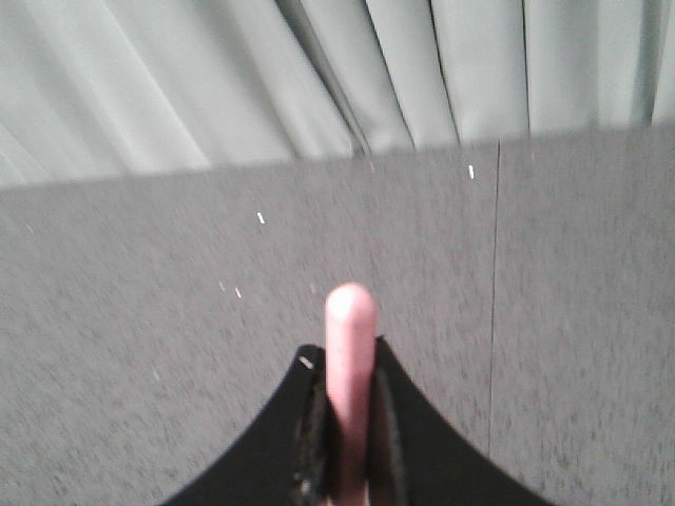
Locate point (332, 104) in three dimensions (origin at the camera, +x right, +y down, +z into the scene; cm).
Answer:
(-0.1, -14.4, 55.0)

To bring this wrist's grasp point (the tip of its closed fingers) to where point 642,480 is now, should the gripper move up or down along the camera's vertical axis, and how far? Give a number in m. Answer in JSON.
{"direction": "down", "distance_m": 0.099}

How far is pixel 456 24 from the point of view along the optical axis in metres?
0.47

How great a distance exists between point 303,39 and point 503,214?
0.25 metres

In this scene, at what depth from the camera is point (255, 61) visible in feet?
1.84

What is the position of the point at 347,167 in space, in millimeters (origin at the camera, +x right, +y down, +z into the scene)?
(15, -84, 587)

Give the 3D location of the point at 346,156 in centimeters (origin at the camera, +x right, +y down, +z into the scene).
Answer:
(1.4, -9.8, 60.1)

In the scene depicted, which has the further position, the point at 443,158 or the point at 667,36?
the point at 443,158

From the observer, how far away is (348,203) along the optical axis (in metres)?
0.54

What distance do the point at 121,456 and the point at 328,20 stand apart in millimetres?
409

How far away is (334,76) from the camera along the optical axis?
532 mm

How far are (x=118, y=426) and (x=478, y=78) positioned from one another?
44.0cm

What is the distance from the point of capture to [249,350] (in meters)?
0.43

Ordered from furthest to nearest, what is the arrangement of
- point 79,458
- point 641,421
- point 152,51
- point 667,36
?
point 152,51
point 667,36
point 79,458
point 641,421

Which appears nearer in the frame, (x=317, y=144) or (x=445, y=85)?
(x=445, y=85)

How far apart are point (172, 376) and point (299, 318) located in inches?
4.50

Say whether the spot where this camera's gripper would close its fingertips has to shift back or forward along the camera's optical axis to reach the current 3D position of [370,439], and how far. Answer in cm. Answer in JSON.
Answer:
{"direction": "back", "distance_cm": 4.1}

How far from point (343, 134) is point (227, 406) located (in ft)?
1.05

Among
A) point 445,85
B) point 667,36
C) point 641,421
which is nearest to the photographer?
point 641,421

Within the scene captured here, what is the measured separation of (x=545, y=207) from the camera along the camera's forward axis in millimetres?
457

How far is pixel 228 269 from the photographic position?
516 millimetres

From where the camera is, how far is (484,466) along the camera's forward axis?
69 millimetres

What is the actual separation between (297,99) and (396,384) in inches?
20.51

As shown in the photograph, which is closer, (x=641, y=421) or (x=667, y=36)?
(x=641, y=421)

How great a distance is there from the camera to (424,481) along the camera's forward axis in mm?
65

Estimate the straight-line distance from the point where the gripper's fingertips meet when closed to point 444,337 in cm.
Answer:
28.6

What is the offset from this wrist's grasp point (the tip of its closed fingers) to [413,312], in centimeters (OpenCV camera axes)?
(6.1, 2.5, 29.7)
